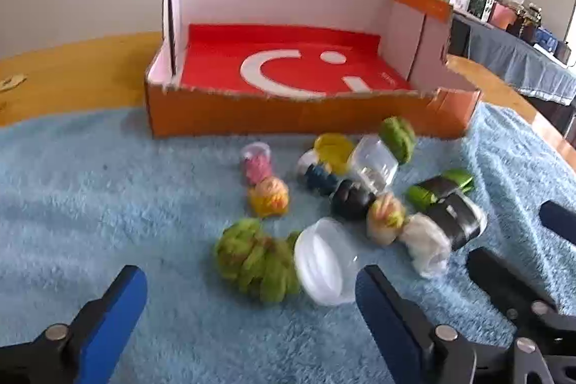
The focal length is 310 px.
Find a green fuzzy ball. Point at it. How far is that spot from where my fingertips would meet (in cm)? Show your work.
Where the fingertips would meet: pixel (250, 267), depth ≈ 13.1 cm
Green fuzzy ball: pixel (249, 260), depth ≈ 12.9 cm
Ahead = object depth - fingertip depth = 12.9 - 13.1 = -0.2 cm
Right of the fingertips ≈ 0.0 cm
Down from the fingertips ≈ -0.3 cm
Total distance = √(ahead² + right² + down²) = √((-0.2)² + 0.0² + (-0.3)²) = 0.4 cm
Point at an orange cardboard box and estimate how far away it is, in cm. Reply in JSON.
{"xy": [300, 115], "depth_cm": 20.7}
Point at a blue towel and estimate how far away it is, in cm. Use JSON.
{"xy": [72, 189], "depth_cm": 17.9}
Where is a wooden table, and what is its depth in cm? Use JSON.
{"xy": [57, 72], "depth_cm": 32.6}
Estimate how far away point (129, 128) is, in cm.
22.7
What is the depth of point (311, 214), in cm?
17.6
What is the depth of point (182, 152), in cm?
20.8
